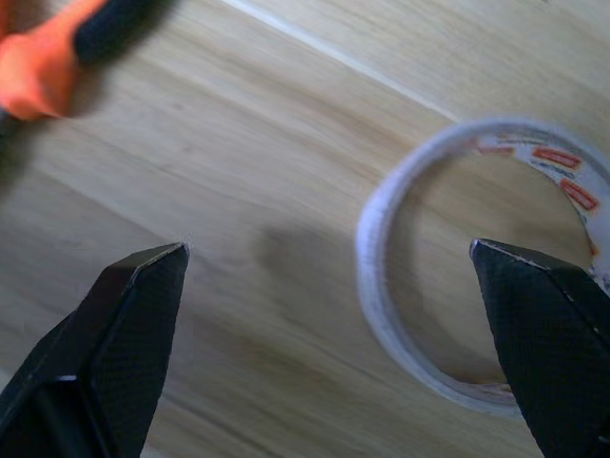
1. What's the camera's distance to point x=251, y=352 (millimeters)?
123mm
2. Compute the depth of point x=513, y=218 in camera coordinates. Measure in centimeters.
13.7cm
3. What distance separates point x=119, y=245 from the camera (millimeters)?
124mm
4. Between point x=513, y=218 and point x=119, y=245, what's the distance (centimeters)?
12.4cm
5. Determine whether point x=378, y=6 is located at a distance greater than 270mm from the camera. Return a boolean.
false
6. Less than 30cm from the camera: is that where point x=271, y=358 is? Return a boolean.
true
